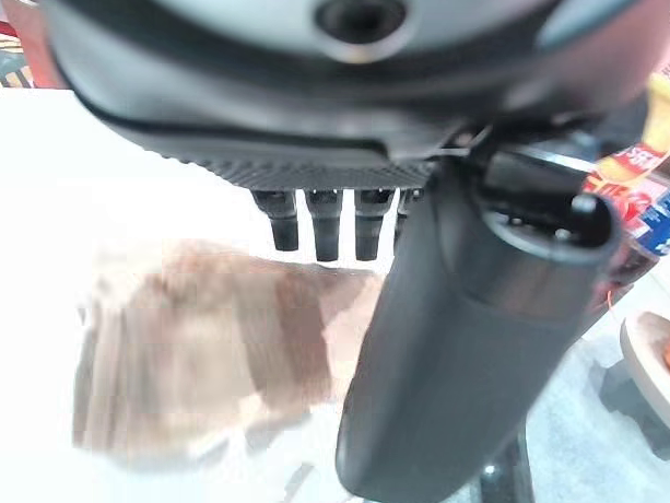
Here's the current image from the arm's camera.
The depth of the spot at pixel (434, 424) is 8.4 cm.
The spot at pixel (627, 449) sits 25.5 cm from the camera.
A string stretched from the spot at pixel (236, 45) to the spot at pixel (254, 267) would measure 13.9 cm.
The spot at pixel (254, 267) sits 17.6 cm from the camera.
In the real scene, the spot at pixel (278, 418) and the spot at pixel (637, 320) are separated by 42.3 cm, point to point.
